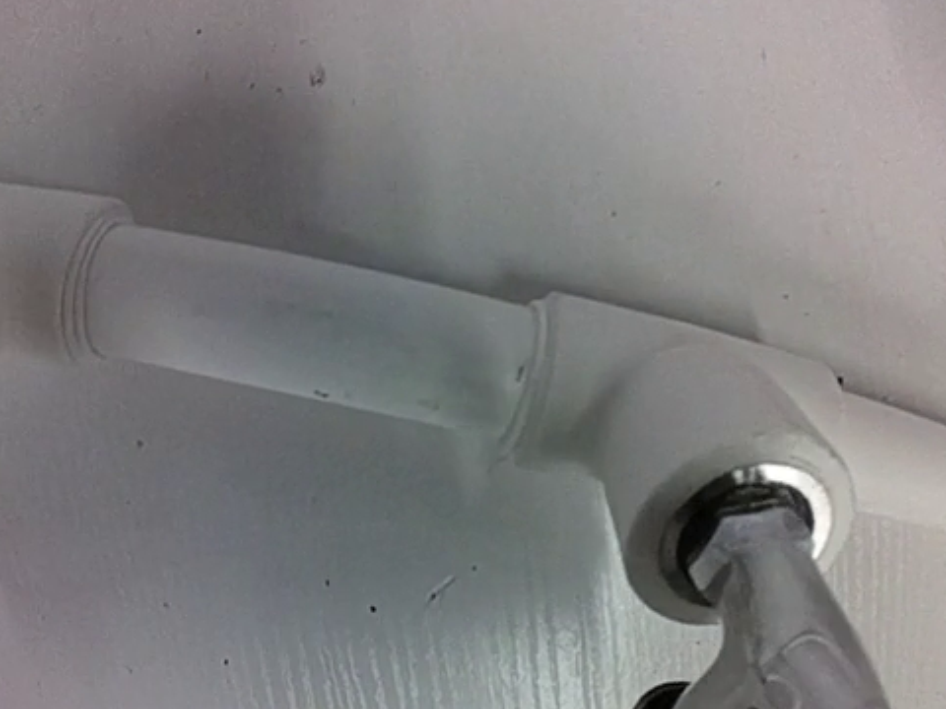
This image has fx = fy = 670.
need width of the white pipe at pixel <381, 343>
Report lengths in inches.
1.0 inches.
What's the z-distance of the white pipe at pixel <381, 343> from the camera?
(A) 4.5 inches
(B) 8.9 inches
(C) 34.9 inches
(D) 17.6 inches
(A) 4.5 inches
